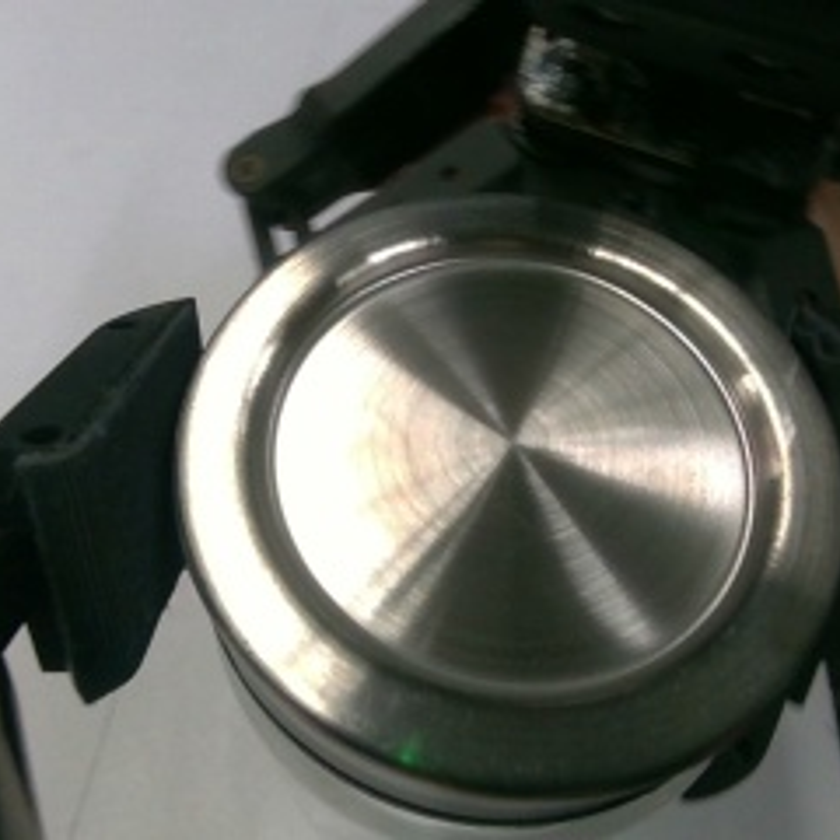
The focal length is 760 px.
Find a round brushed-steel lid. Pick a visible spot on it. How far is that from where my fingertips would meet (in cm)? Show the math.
Where the fingertips would meet: pixel (478, 387), depth ≈ 10.8 cm
Round brushed-steel lid: pixel (512, 512), depth ≈ 7.8 cm
Forward = object depth − fingertip depth = 7.8 − 10.8 = -3.0 cm
Right of the fingertips ≈ 0.2 cm
Down from the fingertips ≈ 1.4 cm
Total distance = √(forward² + right² + down²) = √((-3.0)² + 0.2² + 1.4²) = 3.3 cm
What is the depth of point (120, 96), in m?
0.345
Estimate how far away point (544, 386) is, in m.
0.084
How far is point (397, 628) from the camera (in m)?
0.072
